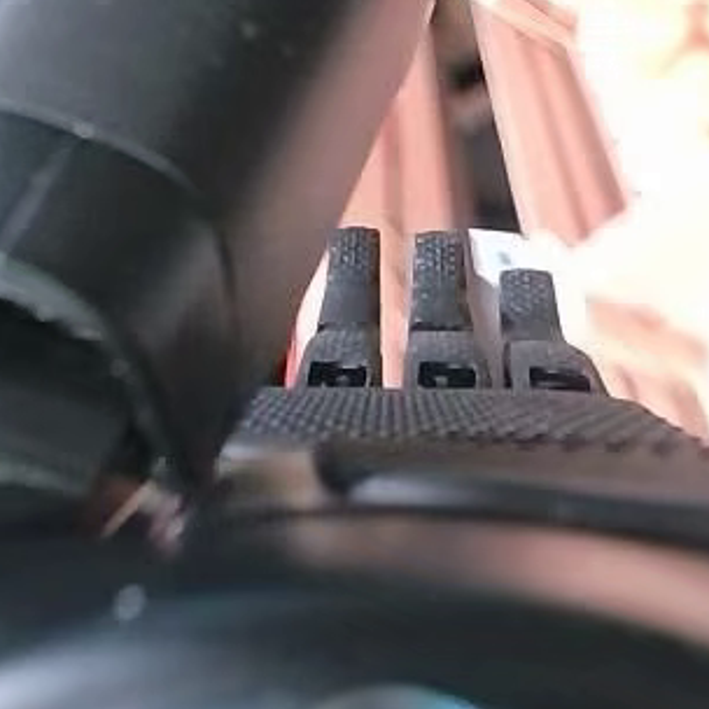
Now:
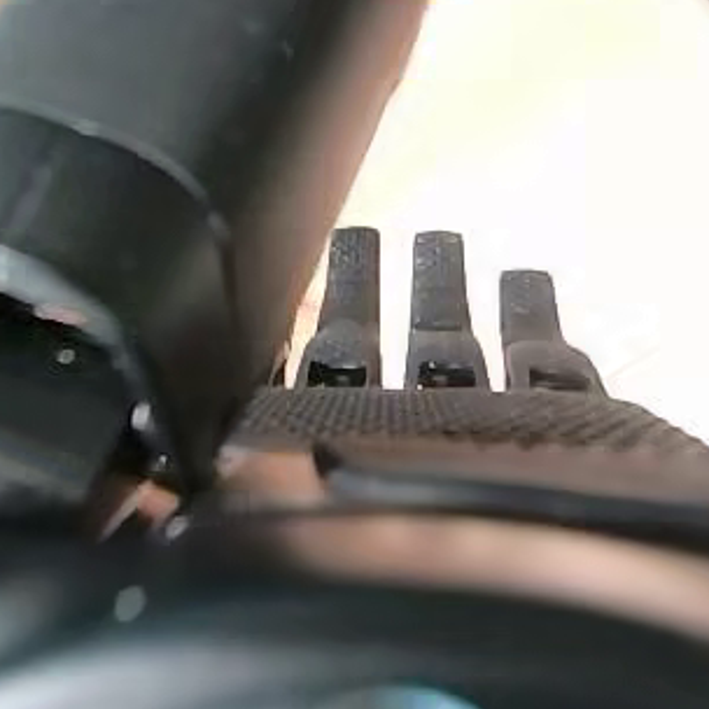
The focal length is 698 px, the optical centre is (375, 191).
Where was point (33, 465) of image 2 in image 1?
on the gripper
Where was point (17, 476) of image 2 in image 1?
on the gripper
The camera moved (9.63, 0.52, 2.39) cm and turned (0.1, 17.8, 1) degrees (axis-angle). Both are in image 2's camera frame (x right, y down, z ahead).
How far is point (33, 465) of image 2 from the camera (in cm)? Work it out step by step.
Same point in image 1: it moves with the camera, so can't triangulate
Depth by eye: about 4.7 cm
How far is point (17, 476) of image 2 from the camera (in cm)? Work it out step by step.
Same point in image 1: it moves with the camera, so can't triangulate
Depth by eye: about 4.7 cm
